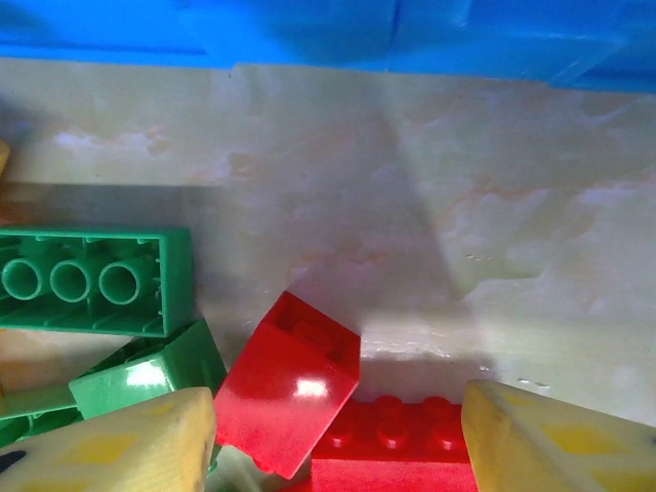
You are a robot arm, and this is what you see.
- Suppose the green lego at <89, 281> is dragged straight away from the red lego at <292, 378>. Which way does it move in the camera's view, left or right?
= left
- Viewed from the camera, which direction does the red lego at <292, 378> move if it trades places with the green lego at <89, 281>: right or left?
= left
